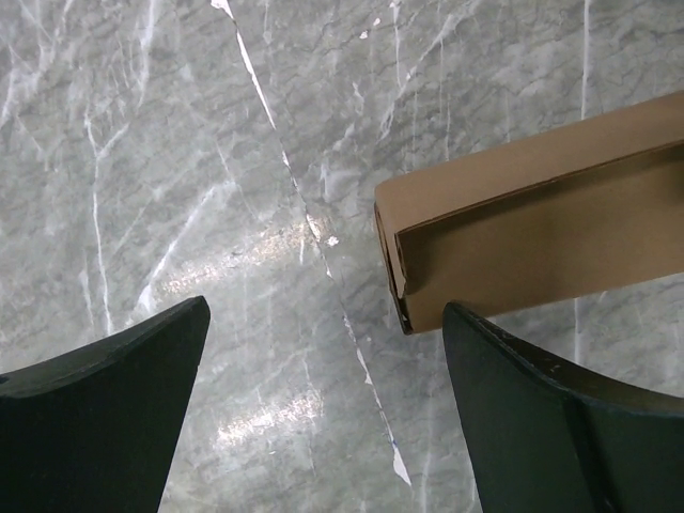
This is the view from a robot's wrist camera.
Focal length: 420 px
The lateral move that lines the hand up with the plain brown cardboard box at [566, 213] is three inches right.
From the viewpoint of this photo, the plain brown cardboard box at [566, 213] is six inches away.
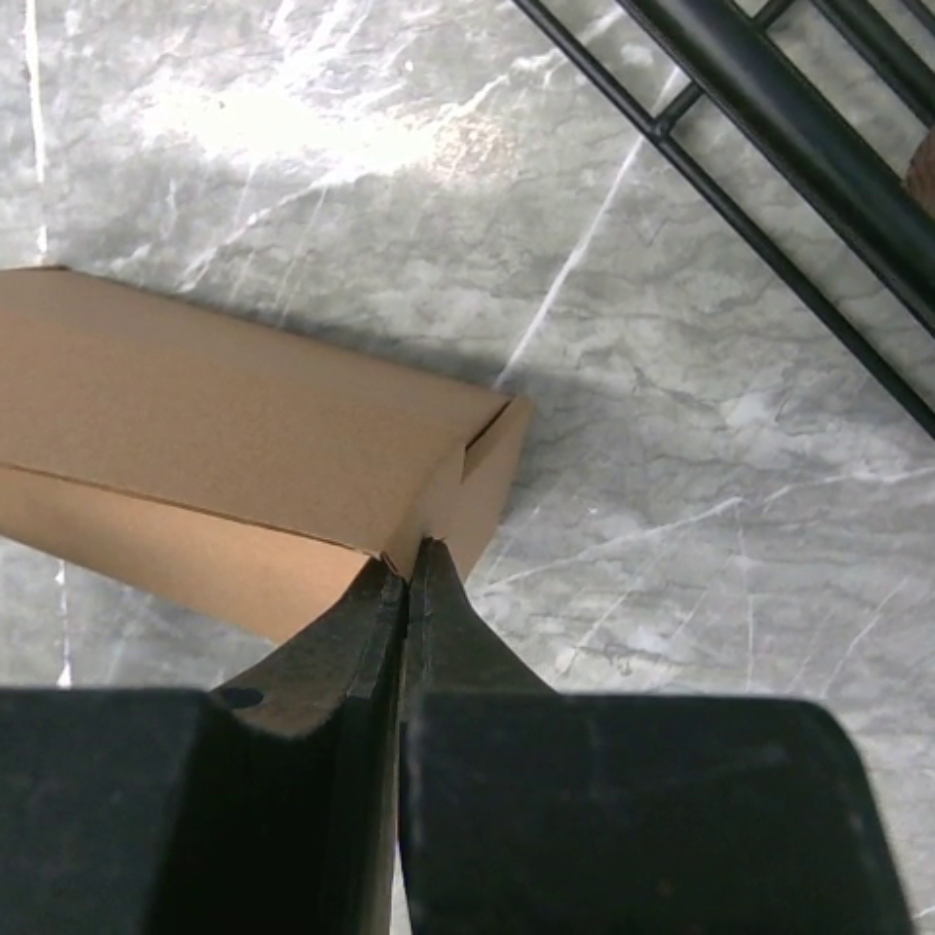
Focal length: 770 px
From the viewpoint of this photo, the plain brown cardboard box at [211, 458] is six inches away.
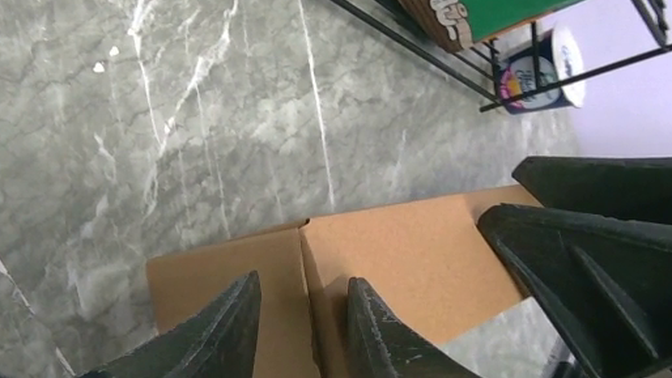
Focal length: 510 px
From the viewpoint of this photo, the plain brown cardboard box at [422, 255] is seven inches away.
